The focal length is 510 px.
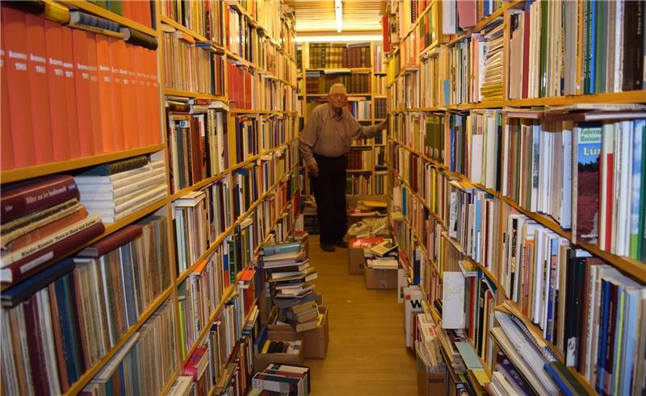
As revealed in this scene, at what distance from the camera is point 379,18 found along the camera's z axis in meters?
6.75

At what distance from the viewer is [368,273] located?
4.61 meters

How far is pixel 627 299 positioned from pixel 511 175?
27.3 inches

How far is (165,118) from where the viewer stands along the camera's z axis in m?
1.66

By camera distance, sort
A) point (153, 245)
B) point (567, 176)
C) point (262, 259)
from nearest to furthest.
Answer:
point (567, 176)
point (153, 245)
point (262, 259)

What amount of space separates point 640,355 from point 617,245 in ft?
0.65

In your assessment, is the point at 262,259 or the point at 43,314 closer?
the point at 43,314

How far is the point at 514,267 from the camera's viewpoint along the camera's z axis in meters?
1.54

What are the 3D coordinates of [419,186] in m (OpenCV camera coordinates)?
(0.69, -0.08, 3.63)

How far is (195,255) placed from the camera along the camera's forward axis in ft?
6.51

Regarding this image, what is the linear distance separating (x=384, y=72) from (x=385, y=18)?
115cm

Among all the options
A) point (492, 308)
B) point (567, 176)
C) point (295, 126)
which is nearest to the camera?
point (567, 176)

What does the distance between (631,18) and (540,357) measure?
87cm

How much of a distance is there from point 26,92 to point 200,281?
4.11 ft

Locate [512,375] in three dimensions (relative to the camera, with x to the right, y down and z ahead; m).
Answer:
(0.56, 0.53, 1.51)

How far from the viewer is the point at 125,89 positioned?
1.37 meters

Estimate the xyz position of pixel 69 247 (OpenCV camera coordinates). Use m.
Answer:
(-0.51, 0.10, 1.02)

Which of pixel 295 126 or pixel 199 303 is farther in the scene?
pixel 295 126

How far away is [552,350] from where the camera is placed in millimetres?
1288

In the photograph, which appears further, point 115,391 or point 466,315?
point 466,315

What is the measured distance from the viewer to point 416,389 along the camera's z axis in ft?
9.74

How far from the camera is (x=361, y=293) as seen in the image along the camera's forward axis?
4.55 m

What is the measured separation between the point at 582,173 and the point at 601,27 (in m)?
0.29
